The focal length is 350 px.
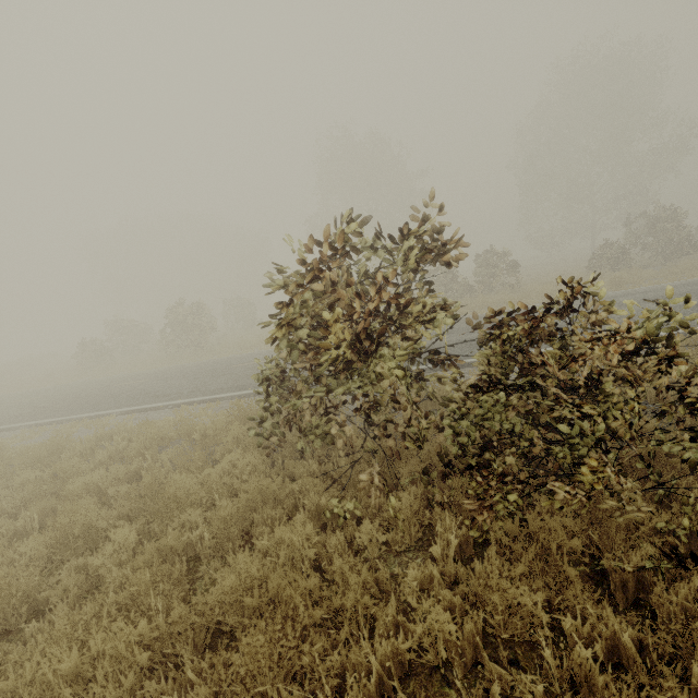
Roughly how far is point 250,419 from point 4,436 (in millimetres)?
11666

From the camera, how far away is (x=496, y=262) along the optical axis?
2223 centimetres

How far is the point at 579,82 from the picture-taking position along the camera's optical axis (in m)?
31.6

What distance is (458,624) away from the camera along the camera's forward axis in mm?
2768

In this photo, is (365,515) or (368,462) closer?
(365,515)

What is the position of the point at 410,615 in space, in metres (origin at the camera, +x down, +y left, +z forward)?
(2.36, -0.55, 3.09)

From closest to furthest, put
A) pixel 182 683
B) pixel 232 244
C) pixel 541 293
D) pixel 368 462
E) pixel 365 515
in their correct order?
pixel 182 683 < pixel 365 515 < pixel 368 462 < pixel 541 293 < pixel 232 244

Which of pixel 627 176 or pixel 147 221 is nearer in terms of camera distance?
pixel 627 176

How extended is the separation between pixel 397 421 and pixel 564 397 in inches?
146

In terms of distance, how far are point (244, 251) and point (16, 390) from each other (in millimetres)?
33236

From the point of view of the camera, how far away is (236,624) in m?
3.17

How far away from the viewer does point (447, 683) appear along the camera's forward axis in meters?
2.54

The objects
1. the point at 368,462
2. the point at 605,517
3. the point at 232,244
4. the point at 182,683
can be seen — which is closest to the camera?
the point at 182,683

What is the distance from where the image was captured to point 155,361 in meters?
22.0

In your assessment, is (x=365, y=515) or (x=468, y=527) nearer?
(x=468, y=527)

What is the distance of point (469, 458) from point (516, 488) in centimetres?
59

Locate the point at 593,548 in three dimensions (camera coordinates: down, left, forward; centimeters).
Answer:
(177, -218, 310)

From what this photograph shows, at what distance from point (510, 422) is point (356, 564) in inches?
82.8

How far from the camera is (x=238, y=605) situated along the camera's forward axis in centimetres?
318

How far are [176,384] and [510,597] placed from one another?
12981mm

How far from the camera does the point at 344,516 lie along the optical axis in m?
4.08

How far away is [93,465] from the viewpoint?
22.1 feet

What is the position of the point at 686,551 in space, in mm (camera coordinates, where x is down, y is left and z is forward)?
(1718, -2866, 2963)
